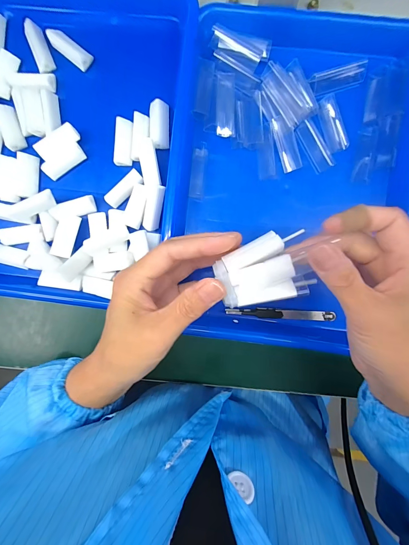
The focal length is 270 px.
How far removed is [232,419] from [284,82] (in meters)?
0.335

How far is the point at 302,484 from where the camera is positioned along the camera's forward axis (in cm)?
19.2

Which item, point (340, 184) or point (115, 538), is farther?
point (340, 184)

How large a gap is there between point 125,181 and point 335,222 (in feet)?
0.695

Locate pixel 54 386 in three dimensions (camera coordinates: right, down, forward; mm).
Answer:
(-120, 92, 217)

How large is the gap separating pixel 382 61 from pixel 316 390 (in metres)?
0.364

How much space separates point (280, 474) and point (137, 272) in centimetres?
17.6

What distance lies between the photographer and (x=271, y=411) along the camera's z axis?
1.041 feet

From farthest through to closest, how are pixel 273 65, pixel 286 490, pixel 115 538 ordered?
pixel 273 65
pixel 286 490
pixel 115 538

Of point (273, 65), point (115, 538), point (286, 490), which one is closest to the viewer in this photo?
point (115, 538)

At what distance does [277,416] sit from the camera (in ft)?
1.025

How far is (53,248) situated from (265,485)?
0.919ft

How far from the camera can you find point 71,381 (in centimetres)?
22.2

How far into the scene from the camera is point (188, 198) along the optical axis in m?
0.296

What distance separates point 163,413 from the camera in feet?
0.745

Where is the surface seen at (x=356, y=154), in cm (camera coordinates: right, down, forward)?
(16.1, -12.5, 28.7)

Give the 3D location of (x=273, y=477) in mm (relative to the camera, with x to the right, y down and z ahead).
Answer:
(48, 143, 188)

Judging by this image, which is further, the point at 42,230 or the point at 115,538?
the point at 42,230

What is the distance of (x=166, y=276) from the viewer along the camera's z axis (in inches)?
9.12

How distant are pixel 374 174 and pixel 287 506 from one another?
0.302m

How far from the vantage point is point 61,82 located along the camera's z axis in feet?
0.977

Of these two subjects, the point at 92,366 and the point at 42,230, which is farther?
the point at 42,230

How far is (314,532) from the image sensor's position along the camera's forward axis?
16.5 centimetres
